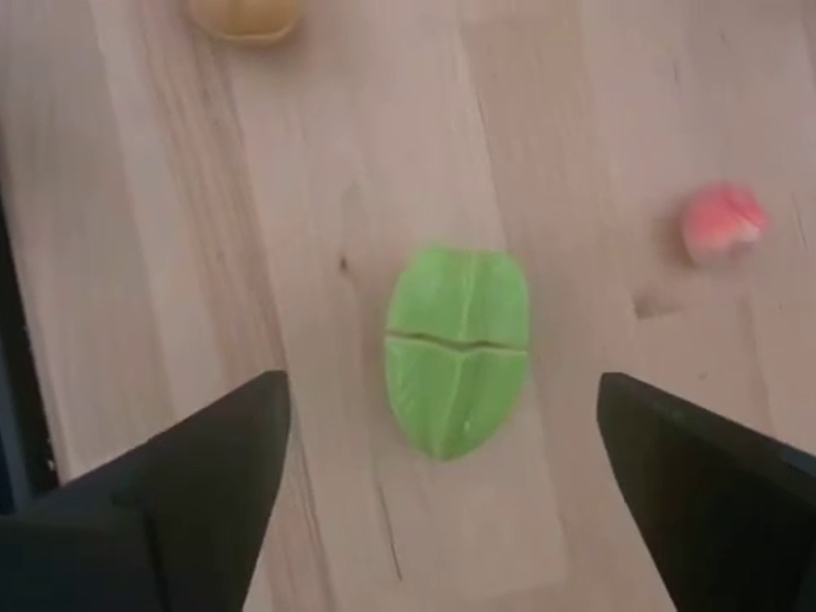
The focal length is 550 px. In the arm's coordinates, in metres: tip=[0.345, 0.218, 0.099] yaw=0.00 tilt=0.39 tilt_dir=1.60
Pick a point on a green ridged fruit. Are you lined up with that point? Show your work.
Green ridged fruit: pixel (454, 347)
Going straight down, the gripper lands at: (440, 366)
Error right in the picture ~ 0.005 m
Error up in the picture ~ 0.006 m
Picture right, in the arm's axes = (cos(yaw), sin(yaw)) = (cos(0.00), sin(0.00)) = (1.000, 0.000)
Picture up, in the arm's axes = (-sin(yaw), cos(yaw)) = (0.000, 1.000)
Move = error right * picture right + error up * picture up = 0.005 * (1.000, 0.000) + 0.006 * (0.000, 1.000) = (0.005, 0.006) m
Target = tip + move = (0.345, 0.218) + (0.005, 0.006) = (0.350, 0.224) m
Distance to move = sqrt(0.005**2 + 0.006**2) = 0.008 m
Lined up (within 0.02 m)? 0.008 < 0.02, so yes
